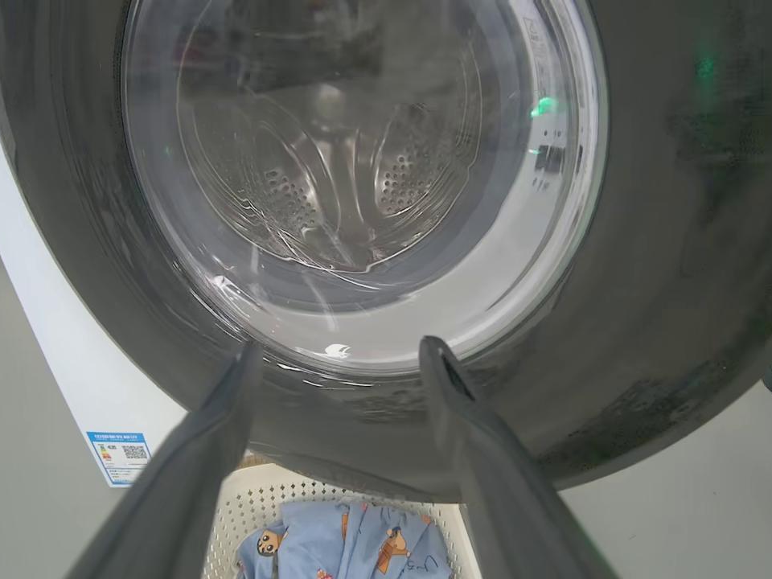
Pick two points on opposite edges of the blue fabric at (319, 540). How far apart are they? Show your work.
Physical size: about 21.3 cm
Endpoints: (244, 540), (442, 540)
Size in the image = 442 - 244 = 198 px
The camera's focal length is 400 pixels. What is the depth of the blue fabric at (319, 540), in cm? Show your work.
Depth = focal length * physical size / size in the image = 400 * 21.3 / 198 = 43.0 cm
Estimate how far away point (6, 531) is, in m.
0.470
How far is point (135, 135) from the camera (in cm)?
29.9
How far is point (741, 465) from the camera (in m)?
0.610
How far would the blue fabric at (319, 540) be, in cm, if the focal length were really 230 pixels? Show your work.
Depth = focal length * physical size / size in the image = 230 * 21.3 / 198 = 24.7 cm
